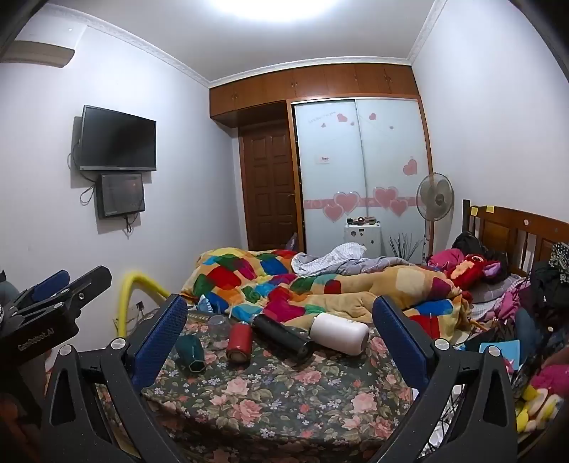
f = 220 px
Q1. For this image, determine the depth of the spot at pixel x=322, y=184.
A1. From the look of it, the spot at pixel x=322, y=184 is 224 centimetres from the camera.

Q2. I wonder if the spot at pixel x=247, y=129 is further away from the camera than the spot at pixel x=191, y=82. (yes/no)
A2. yes

Q3. Report the depth value at the spot at pixel x=452, y=190.
A3. From the lens, the spot at pixel x=452, y=190 is about 146 centimetres away.

Q4. From the camera's viewpoint, is the spot at pixel x=116, y=281 closer in than the spot at pixel x=326, y=116? (yes/no)
A4. yes

Q5. Calculate the distance from the spot at pixel x=247, y=129 to the spot at pixel x=191, y=82.
A5. Measured point to point, the spot at pixel x=247, y=129 and the spot at pixel x=191, y=82 are 115 centimetres apart.

Q6. How far does the spot at pixel x=357, y=54 lie from the point of view of this shot?
A6. The camera is separated from the spot at pixel x=357, y=54 by 169 centimetres.

Q7. Compute the norm of the vector from the spot at pixel x=357, y=54 to the spot at pixel x=326, y=116.
A7. The estimated distance from the spot at pixel x=326, y=116 to the spot at pixel x=357, y=54 is 90 centimetres.

